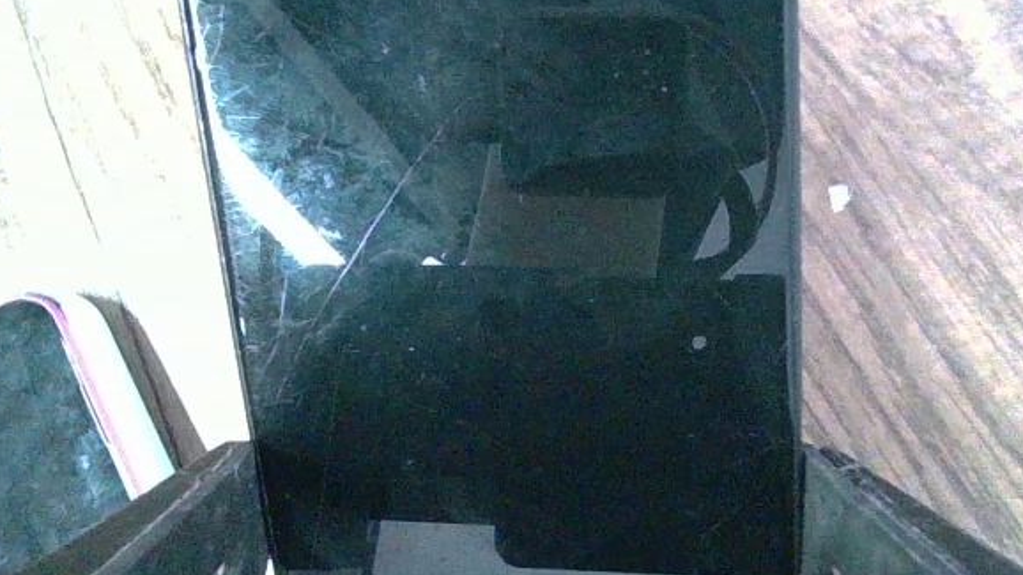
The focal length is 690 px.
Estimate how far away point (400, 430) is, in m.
0.086
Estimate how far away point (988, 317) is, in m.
0.145
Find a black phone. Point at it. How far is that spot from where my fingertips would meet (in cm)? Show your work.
Where the fingertips would meet: at (530, 488), depth: about 9.5 cm
Black phone: at (492, 43), depth: about 7.7 cm
Forward = object depth - fingertip depth = 7.7 - 9.5 = -1.8 cm
Right of the fingertips: about -0.4 cm
Down from the fingertips: about -5.6 cm
Straight-line distance = sqrt(forward^2 + right^2 + down^2) = sqrt((-1.8)^2 + (-0.4)^2 + (-5.6)^2) = 5.9 cm
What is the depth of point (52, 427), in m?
0.144
